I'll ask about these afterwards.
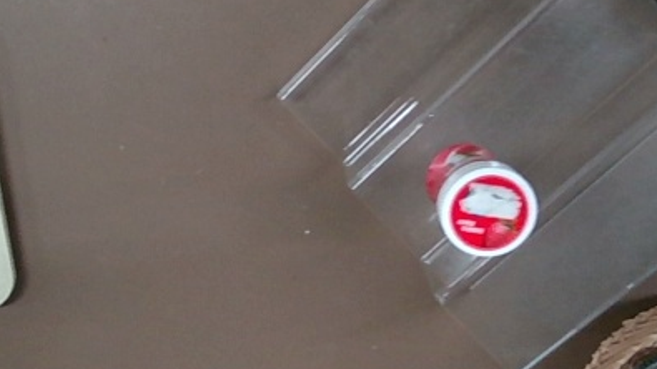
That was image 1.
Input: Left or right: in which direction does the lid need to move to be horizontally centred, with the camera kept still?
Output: Left
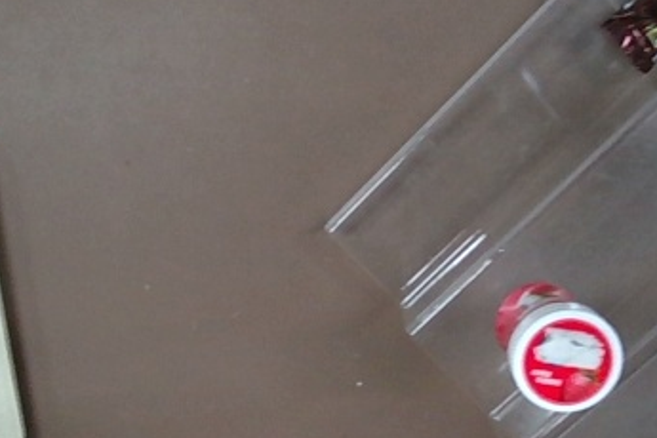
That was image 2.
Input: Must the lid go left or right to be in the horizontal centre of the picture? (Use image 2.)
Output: Left
